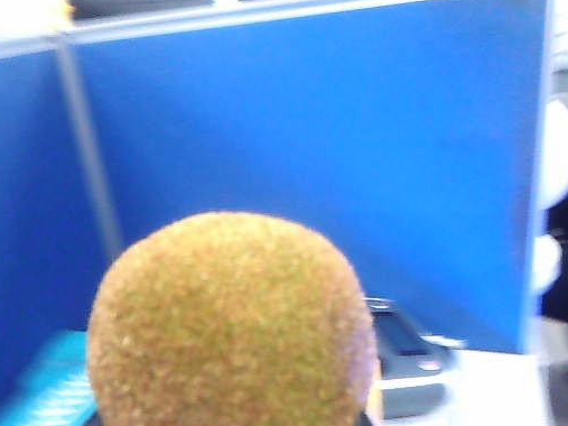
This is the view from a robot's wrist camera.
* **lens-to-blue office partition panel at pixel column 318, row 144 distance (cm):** 61.2
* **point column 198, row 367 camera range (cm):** 7.5
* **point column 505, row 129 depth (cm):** 53.3
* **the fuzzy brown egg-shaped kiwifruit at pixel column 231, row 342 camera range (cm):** 7.6
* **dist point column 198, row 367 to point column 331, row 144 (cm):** 54.6
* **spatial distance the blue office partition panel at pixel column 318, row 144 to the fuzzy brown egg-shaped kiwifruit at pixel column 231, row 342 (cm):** 54.8
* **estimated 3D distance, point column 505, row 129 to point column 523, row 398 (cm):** 29.5
